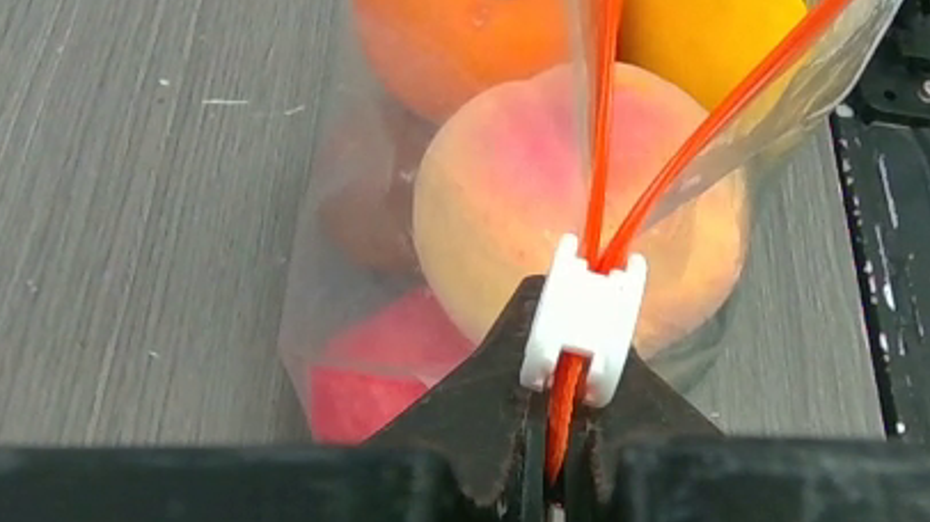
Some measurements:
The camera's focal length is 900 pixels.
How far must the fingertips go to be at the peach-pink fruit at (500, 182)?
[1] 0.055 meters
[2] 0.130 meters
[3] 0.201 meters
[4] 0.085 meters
1

